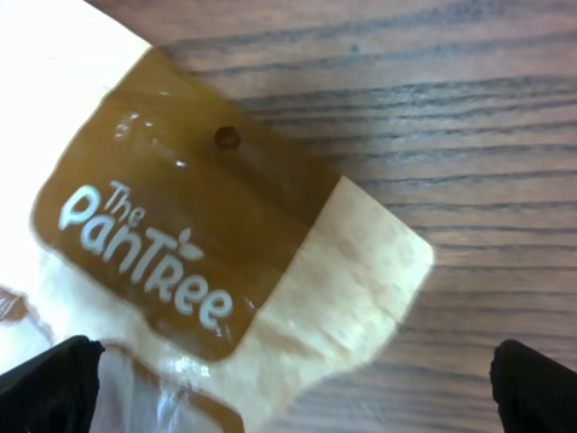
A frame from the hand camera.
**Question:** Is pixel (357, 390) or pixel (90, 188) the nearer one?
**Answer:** Pretty sure it's pixel (90, 188).

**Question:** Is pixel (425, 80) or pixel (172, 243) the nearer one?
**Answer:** Pretty sure it's pixel (172, 243).

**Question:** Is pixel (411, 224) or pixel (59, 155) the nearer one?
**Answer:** Pretty sure it's pixel (59, 155).

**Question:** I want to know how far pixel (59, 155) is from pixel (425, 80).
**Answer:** About 11.3 centimetres, straight-line.

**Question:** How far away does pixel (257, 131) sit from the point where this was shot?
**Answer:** Approximately 11.8 centimetres.

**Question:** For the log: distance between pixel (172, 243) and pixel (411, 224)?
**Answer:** Roughly 8.0 centimetres.

